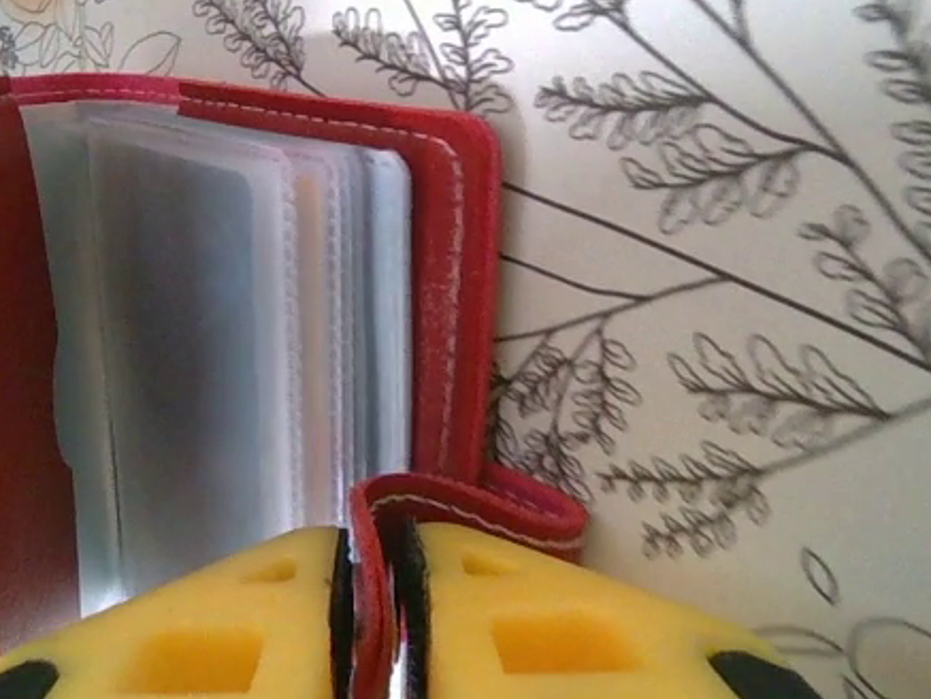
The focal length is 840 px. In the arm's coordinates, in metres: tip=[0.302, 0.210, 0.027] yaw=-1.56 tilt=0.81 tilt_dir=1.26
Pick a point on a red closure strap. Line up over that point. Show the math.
Red closure strap: at (474, 508)
Where the gripper would land: (379, 563)
Gap right in the image ≈ 0.007 m
Gap up in the image ≈ 0.006 m
Image right, in the arm's axes = (cos(yaw), sin(yaw)) = (cos(-1.56), sin(-1.56)) = (0.011, -1.000)
Image up, in the arm's axes = (-sin(yaw), cos(yaw)) = (1.000, 0.011)
Move = gap right * image right + gap up * image up = 0.007 * (0.011, -1.000) + 0.006 * (1.000, 0.011) = (0.006, -0.007) m
Target = tip + move = (0.302, 0.210) + (0.006, -0.007) = (0.308, 0.203) m
Length of the move = sqrt(0.006^2 + (-0.007)^2) = 0.009 m
Lined up before the move (within 0.02 m)? 0.009 < 0.02, so yes
